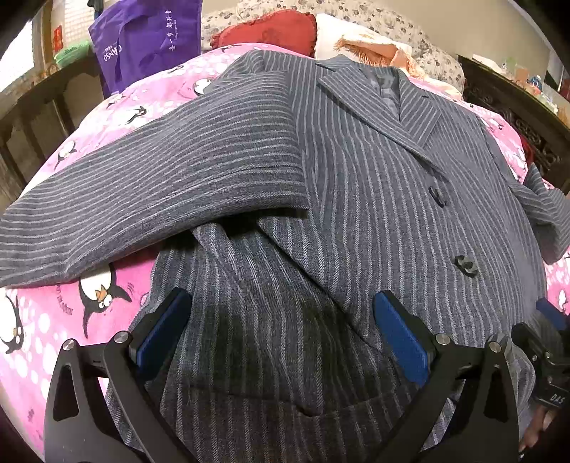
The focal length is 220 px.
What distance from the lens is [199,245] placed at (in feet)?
0.360

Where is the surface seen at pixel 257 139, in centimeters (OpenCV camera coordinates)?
(-1.6, -5.8, 12.6)

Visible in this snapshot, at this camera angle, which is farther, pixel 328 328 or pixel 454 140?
pixel 454 140

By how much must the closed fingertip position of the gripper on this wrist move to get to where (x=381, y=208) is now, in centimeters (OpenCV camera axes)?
(6.6, -5.1, 0.4)

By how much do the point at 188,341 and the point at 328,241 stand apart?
0.085 m

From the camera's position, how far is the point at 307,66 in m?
0.232

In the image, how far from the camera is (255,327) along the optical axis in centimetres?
8.9

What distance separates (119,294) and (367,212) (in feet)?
0.531

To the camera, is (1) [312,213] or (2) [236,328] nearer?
(2) [236,328]

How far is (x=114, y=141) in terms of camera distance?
154 mm

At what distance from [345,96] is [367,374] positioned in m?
0.266

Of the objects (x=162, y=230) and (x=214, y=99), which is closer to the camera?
(x=162, y=230)

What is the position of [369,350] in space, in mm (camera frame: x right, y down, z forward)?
(41, 55, 87)

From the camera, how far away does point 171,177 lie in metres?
0.112

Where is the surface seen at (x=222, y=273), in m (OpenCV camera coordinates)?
(-0.029, 0.019, 0.101)

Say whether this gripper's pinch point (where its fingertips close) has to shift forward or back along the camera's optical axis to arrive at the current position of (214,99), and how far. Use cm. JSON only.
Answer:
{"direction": "forward", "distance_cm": 2.9}

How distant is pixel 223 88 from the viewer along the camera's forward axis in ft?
0.547

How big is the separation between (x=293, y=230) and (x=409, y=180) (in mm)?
115

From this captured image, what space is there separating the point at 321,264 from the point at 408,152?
0.156 meters

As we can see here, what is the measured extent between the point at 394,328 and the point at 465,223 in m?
0.128

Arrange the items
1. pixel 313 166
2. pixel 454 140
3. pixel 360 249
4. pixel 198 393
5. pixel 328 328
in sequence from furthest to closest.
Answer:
pixel 454 140 → pixel 313 166 → pixel 360 249 → pixel 328 328 → pixel 198 393

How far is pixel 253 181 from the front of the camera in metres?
0.109

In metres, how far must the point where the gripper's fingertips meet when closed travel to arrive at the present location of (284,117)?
0.120

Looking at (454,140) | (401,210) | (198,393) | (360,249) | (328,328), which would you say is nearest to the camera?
(198,393)

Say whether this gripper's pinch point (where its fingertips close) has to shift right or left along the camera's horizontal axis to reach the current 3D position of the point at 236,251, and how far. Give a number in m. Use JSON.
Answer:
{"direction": "left", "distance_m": 0.021}

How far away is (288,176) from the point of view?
4.67 inches

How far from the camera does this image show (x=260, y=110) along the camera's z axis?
14.1 centimetres
